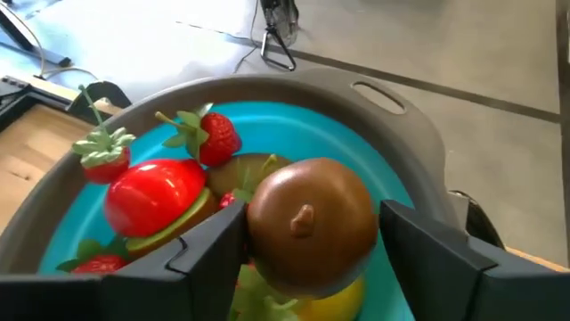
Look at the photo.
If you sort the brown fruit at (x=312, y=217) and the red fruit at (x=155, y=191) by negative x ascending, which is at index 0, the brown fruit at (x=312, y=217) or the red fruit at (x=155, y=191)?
the brown fruit
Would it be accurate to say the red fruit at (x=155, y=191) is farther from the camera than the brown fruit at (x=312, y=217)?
yes
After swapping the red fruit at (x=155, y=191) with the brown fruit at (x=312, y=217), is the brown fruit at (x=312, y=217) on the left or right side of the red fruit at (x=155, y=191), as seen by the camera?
left
